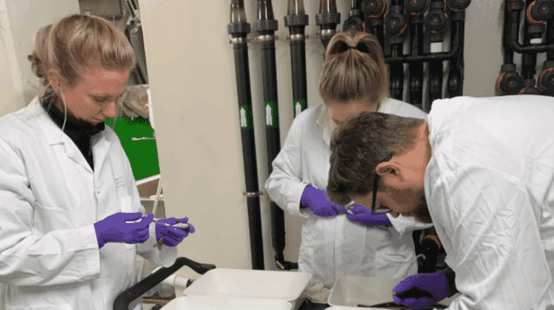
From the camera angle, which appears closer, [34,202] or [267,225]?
[34,202]

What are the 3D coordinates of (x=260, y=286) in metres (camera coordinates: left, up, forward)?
(0.05, -0.43, 1.28)

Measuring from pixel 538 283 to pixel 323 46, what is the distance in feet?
4.73

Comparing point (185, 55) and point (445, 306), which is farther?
point (185, 55)

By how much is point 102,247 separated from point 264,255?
1.26m

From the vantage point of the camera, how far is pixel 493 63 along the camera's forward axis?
1821 mm

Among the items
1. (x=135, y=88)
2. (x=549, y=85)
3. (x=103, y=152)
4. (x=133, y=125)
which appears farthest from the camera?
(x=133, y=125)

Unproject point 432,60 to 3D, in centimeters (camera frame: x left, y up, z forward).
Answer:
(-69, 42, 176)

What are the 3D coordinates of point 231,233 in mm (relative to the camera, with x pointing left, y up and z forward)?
(265, -459, 2297)

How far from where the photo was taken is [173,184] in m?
2.32

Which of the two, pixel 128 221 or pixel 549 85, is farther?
pixel 549 85

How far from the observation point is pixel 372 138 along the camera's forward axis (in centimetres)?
81

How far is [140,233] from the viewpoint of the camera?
3.50 ft

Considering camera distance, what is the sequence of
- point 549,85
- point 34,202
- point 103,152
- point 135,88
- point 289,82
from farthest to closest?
point 135,88 → point 289,82 → point 549,85 → point 103,152 → point 34,202

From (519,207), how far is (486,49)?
1.42 meters

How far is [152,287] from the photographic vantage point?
3.92 feet

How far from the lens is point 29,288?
3.38 feet

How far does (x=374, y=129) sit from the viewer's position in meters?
0.82

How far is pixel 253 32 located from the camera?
6.70 feet

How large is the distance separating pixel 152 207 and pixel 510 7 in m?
3.08

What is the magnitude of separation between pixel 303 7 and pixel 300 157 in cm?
73

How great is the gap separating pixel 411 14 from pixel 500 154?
4.01 feet

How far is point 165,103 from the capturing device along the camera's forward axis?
2.22 meters
